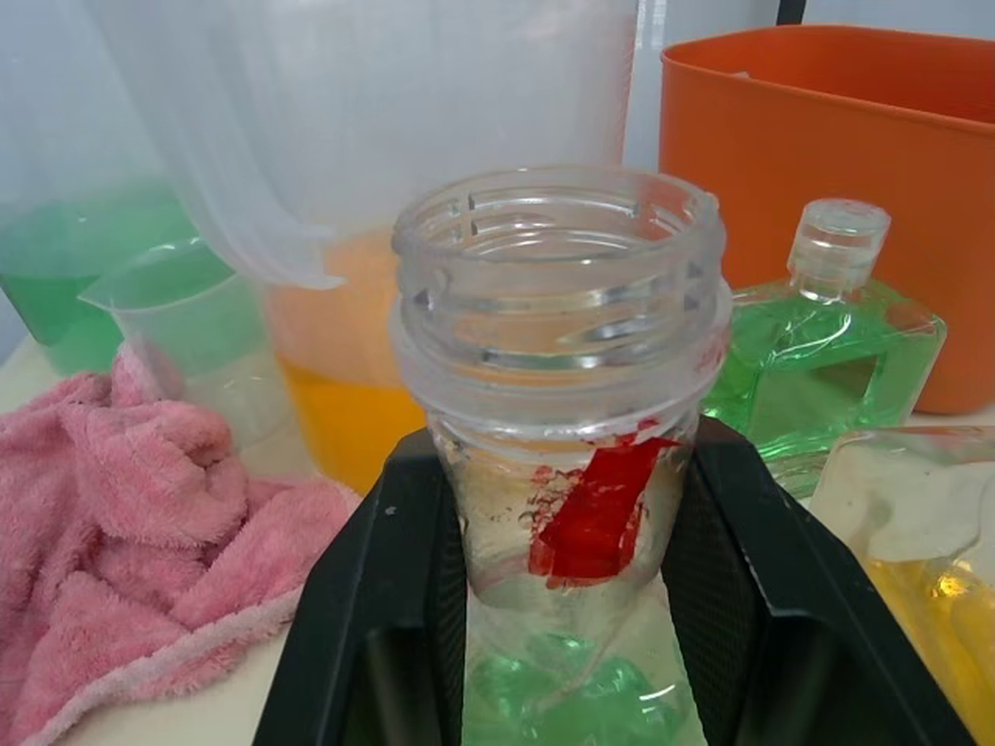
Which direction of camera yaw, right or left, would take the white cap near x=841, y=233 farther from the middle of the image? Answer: left
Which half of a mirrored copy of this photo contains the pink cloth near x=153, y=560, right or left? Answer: right
